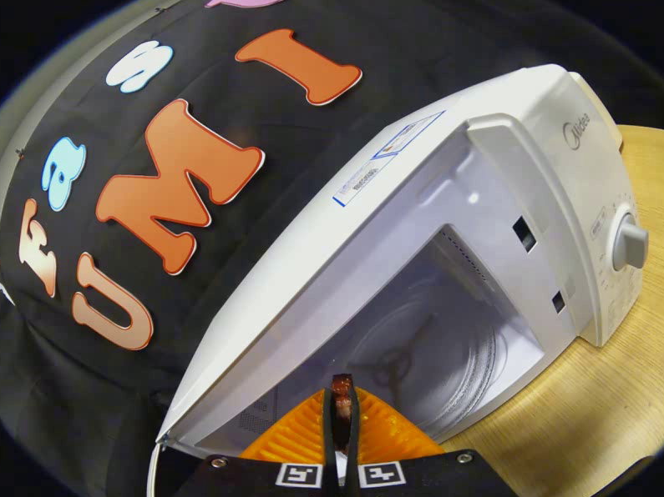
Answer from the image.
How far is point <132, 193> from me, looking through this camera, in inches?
In camera coordinates, point <132, 193> has a depth of 19.0 in.
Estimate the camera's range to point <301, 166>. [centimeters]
In camera coordinates, point <301, 166> has a depth of 54.3 cm.
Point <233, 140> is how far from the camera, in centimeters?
The camera sees point <233, 140> at a depth of 50.2 cm.
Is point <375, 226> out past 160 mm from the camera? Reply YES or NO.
NO
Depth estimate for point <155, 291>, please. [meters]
From where the picture was taken, point <155, 291> is about 0.564 m away.
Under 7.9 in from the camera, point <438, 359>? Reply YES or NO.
NO
